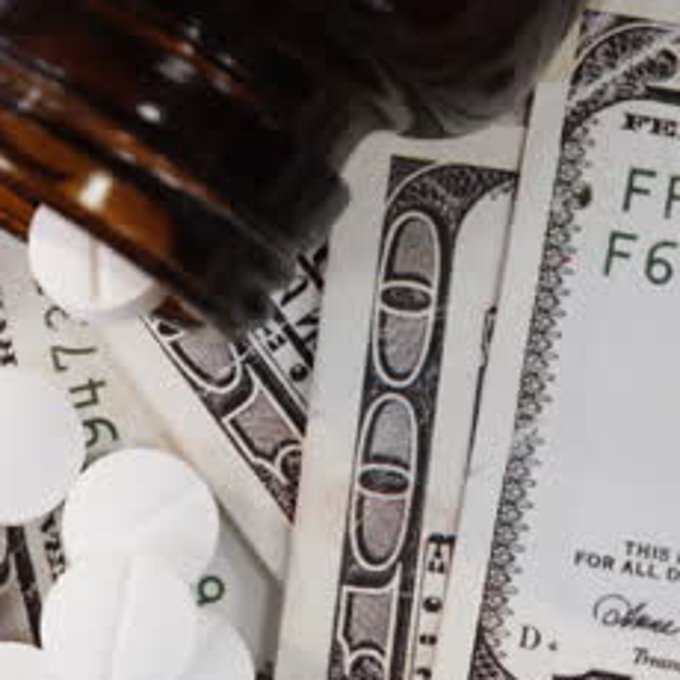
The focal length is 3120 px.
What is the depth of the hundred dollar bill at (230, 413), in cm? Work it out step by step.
Edge pixels: (322, 245), (279, 582)
Physical size ~ 2.8 cm
Size in the image = sqrt((322 - 279)**2 + (582 - 245)**2) = 340 px
Depth = focal length * physical size / size in the image = 3120 * 2.8 / 340 = 25.7 cm
